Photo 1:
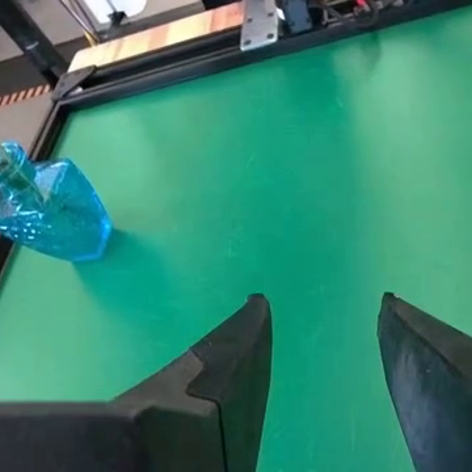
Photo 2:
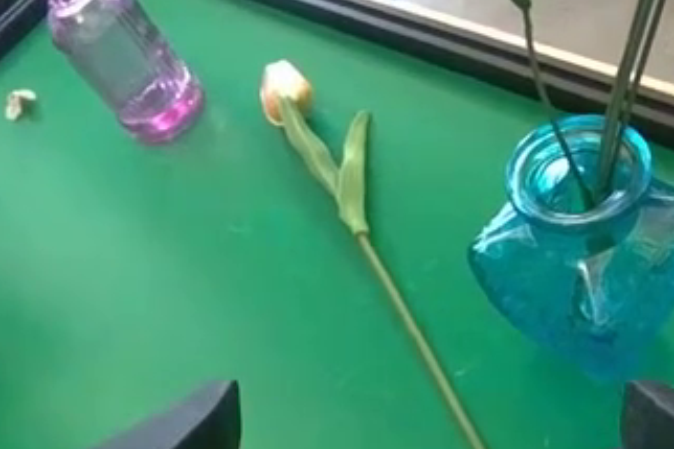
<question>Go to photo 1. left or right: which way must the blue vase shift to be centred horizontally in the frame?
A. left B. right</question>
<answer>B</answer>
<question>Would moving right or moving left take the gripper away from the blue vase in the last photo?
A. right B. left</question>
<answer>B</answer>
